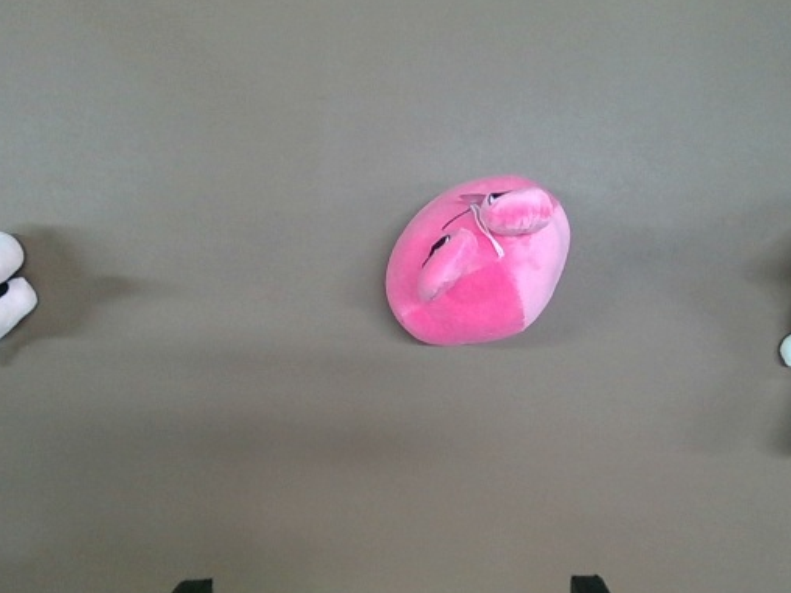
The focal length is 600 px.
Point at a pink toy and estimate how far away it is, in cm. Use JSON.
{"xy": [477, 266], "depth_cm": 51.1}
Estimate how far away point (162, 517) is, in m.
0.720
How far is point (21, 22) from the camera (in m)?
0.609
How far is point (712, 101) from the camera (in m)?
0.620
